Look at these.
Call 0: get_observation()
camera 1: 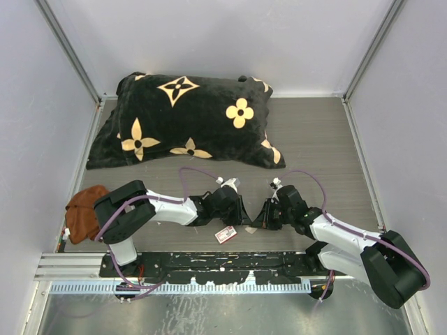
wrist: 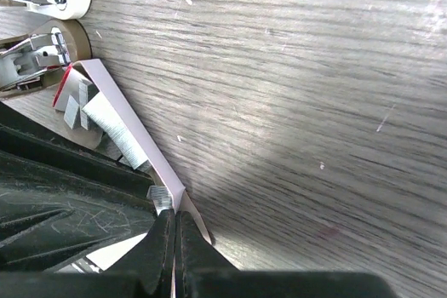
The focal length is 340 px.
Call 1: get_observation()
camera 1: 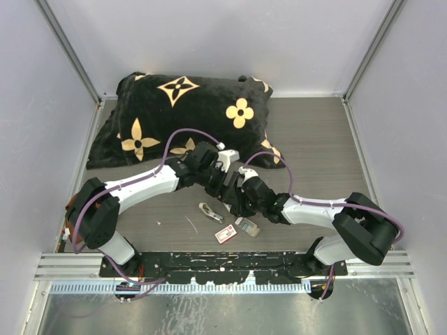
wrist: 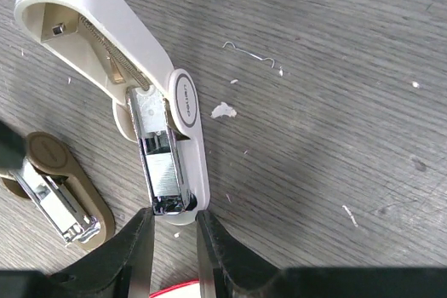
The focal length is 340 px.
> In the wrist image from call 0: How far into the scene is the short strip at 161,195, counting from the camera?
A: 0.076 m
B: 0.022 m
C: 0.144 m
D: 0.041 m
C
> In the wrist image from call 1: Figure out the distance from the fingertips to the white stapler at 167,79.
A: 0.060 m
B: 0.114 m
A
